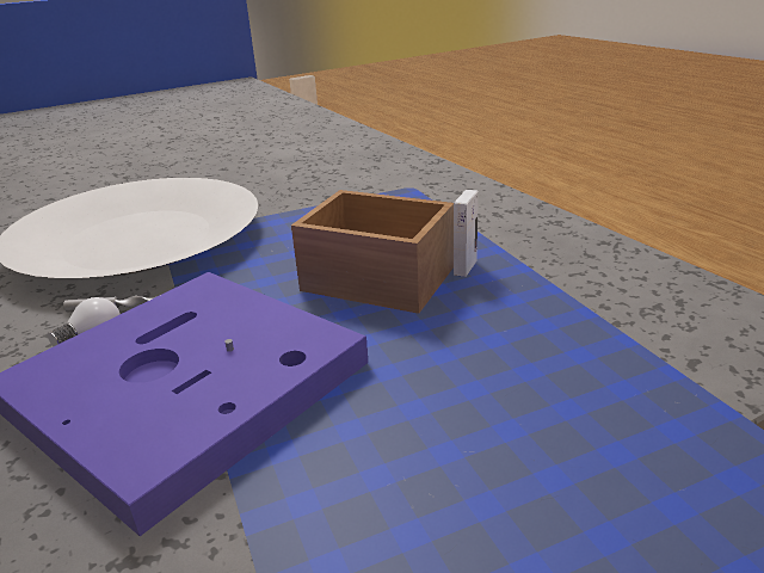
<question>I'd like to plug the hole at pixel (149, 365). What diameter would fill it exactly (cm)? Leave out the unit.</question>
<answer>3.5</answer>
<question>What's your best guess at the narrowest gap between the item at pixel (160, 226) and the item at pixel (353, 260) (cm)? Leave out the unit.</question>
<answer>8.2</answer>
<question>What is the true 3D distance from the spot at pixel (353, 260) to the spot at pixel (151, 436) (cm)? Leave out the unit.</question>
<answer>19.1</answer>
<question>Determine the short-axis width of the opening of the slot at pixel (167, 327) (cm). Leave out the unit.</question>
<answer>1.1</answer>
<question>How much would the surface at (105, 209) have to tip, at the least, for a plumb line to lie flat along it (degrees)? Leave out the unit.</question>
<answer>69</answer>
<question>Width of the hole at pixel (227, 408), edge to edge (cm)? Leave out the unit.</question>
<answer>1.0</answer>
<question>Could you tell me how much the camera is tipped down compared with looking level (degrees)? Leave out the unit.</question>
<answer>29</answer>
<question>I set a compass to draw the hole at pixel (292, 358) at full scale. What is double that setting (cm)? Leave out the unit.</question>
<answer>1.6</answer>
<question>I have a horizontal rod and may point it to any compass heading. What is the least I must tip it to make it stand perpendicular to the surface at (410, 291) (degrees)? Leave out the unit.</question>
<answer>0</answer>
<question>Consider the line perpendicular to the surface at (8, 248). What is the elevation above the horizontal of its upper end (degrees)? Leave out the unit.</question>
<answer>67</answer>
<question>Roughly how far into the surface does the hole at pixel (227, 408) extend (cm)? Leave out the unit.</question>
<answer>0.5</answer>
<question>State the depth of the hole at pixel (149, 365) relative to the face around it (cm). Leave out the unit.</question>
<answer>0.9</answer>
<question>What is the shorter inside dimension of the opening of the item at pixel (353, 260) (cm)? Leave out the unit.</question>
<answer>6.7</answer>
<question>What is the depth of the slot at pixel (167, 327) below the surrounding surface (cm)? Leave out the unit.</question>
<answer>0.7</answer>
